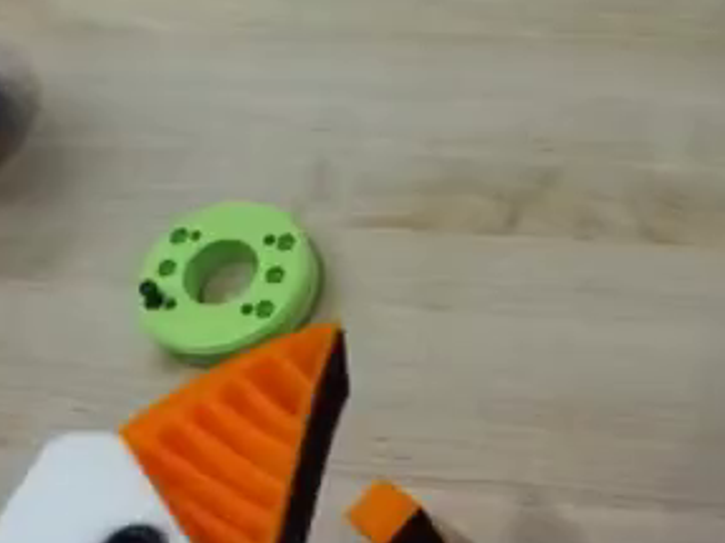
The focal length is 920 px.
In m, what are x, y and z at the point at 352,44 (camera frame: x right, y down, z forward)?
(-0.004, -0.138, 0.573)

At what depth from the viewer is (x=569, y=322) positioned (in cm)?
44.1

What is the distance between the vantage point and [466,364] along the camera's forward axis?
44.3 centimetres

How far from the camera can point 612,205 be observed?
468mm

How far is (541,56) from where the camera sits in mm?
532

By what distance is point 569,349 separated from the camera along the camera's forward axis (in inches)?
17.04

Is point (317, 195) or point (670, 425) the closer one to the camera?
point (670, 425)

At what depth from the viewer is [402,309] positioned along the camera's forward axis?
1.537ft

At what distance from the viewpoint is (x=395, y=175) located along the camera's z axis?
51.3cm

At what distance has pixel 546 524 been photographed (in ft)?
1.29

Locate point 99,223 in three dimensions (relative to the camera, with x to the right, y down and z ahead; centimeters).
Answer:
(-14.0, -2.6, 54.6)

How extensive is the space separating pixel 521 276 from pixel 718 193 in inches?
4.42

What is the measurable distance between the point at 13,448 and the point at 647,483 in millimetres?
303

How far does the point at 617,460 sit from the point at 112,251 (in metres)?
0.29

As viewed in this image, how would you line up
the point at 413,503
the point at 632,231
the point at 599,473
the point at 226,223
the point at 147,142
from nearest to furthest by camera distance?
the point at 413,503 < the point at 599,473 < the point at 632,231 < the point at 226,223 < the point at 147,142

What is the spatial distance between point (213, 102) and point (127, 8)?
0.11m

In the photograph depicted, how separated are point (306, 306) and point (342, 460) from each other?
8.3 centimetres

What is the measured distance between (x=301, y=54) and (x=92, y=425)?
247 mm

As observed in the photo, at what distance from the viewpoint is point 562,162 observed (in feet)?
1.61

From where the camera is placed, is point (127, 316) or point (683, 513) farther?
point (127, 316)

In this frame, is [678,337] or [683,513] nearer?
[683,513]

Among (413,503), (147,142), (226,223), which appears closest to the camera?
(413,503)

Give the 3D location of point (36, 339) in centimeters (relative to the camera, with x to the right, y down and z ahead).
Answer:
(-16.3, 3.5, 51.5)
